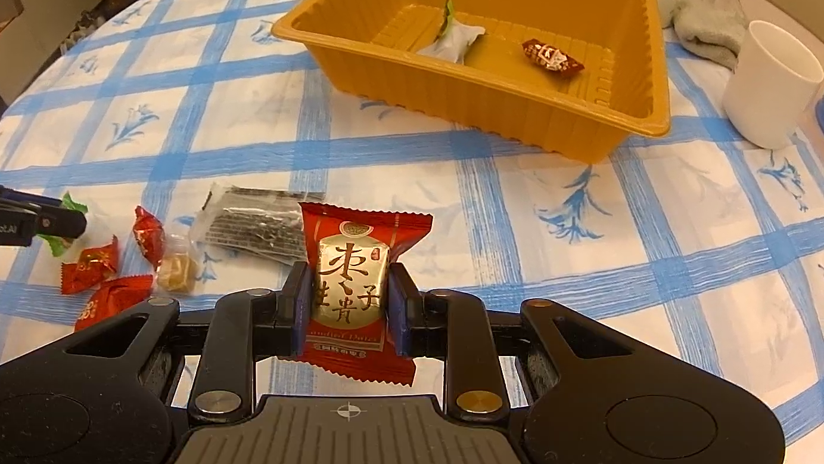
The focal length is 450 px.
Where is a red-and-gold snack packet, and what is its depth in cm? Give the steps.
Position in the image: (350, 247)
Edge pixels: (349, 377), (366, 211)
Span in the image = sqrt((366 - 349)**2 + (377 - 211)**2) = 167 px
Physical span ~ 5.6 cm
Distance from the camera = focal length * physical span / span in the image = 450 * 5.6 / 167 = 15.1 cm
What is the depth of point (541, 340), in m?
0.072
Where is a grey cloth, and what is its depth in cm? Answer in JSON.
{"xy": [711, 32], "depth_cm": 32.2}
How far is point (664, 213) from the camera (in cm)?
23.9
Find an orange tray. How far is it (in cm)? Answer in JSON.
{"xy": [364, 27], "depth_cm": 38.9}
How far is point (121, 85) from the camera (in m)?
0.412
